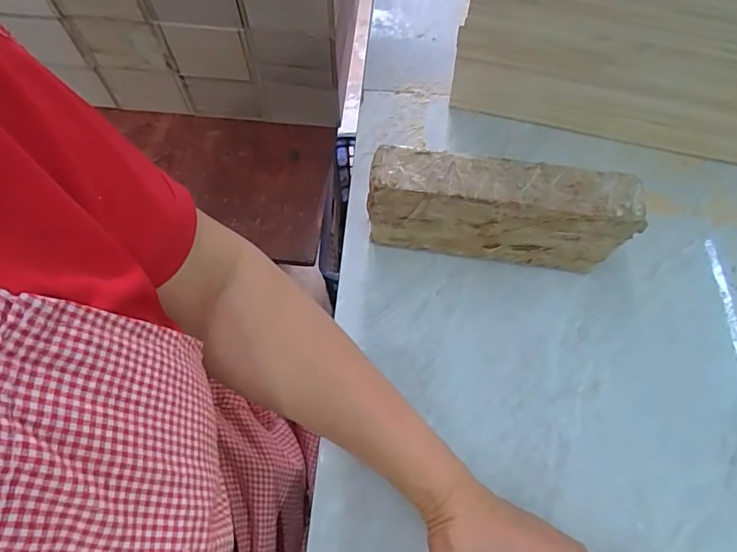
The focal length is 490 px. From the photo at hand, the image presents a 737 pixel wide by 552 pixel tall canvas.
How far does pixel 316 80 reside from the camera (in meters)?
0.733

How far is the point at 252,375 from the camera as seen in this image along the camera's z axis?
314 millimetres

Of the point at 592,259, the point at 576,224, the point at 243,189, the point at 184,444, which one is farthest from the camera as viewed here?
the point at 243,189

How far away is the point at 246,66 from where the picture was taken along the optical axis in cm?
72.4

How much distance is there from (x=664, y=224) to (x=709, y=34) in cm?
16.5

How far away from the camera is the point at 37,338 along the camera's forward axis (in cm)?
16.5

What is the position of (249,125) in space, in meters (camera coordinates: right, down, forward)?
(-0.202, -0.257, 0.827)

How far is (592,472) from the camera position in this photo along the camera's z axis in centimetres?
38.1

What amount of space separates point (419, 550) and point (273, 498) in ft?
0.389

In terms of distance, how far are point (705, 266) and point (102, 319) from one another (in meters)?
0.495

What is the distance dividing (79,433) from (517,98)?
476mm

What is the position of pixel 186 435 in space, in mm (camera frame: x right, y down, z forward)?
(-81, 71, 215)

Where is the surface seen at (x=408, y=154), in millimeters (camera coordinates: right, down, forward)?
(32, -96, 383)

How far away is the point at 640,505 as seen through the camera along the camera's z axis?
1.222 ft

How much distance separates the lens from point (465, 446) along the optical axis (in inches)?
15.48

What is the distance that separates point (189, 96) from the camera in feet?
2.605

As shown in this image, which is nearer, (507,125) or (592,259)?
(592,259)

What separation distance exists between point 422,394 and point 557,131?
31.5 cm

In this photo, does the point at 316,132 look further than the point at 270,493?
Yes

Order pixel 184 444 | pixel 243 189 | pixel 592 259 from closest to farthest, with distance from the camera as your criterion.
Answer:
pixel 184 444 < pixel 592 259 < pixel 243 189

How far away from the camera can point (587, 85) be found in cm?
46.1

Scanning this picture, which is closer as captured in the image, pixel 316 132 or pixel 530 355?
pixel 530 355

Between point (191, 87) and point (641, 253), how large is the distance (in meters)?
0.687
